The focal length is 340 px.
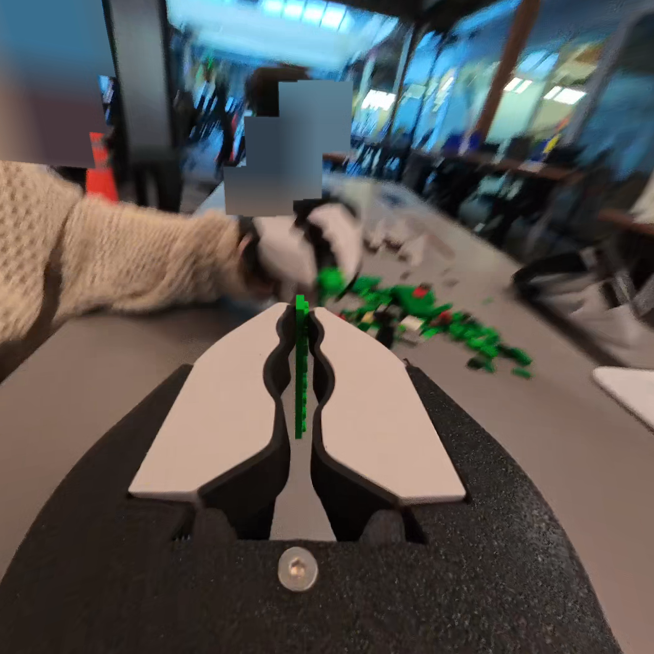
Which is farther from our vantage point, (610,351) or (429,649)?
(610,351)

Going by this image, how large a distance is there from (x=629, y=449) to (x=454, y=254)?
0.585 m

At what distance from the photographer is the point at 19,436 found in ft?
0.631

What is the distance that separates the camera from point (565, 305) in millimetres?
564

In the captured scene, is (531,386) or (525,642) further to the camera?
(531,386)

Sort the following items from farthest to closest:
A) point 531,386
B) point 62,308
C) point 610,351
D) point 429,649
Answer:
1. point 610,351
2. point 531,386
3. point 62,308
4. point 429,649

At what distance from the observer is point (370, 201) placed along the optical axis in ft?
4.043

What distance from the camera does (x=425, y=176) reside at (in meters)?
4.606

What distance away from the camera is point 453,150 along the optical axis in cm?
352.4

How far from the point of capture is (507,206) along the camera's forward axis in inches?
127.74

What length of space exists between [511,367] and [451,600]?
37.3 cm

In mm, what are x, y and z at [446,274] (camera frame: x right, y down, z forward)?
(201, -89, 596)

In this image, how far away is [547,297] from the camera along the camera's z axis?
23.07 inches

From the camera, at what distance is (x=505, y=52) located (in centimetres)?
431.7

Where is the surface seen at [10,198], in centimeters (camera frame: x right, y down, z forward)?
(-27.1, -11.0, 27.2)

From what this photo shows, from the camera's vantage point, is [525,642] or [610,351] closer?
[525,642]

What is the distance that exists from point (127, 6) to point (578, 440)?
2.779 ft

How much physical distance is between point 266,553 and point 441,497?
34 mm

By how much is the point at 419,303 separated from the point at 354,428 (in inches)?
14.66

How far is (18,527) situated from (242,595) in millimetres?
188

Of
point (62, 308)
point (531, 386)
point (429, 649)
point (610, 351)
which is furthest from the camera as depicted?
point (610, 351)

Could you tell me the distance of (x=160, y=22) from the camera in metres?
0.654

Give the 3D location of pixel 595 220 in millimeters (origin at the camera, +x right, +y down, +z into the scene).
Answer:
(3319, -1323, 4531)
